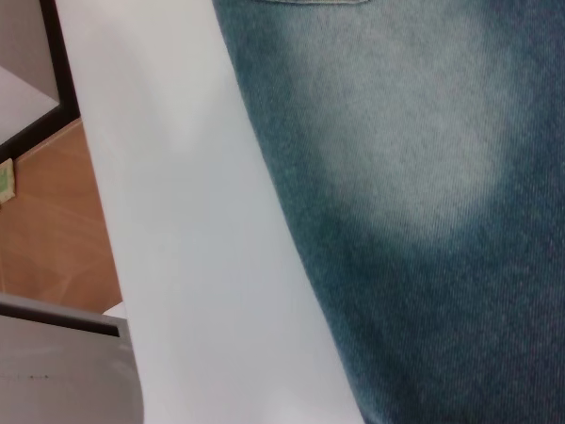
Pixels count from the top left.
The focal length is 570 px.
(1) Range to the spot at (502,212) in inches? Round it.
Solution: 9 in
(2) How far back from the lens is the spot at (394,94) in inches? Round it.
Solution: 10 in
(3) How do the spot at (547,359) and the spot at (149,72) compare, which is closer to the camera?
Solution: the spot at (547,359)
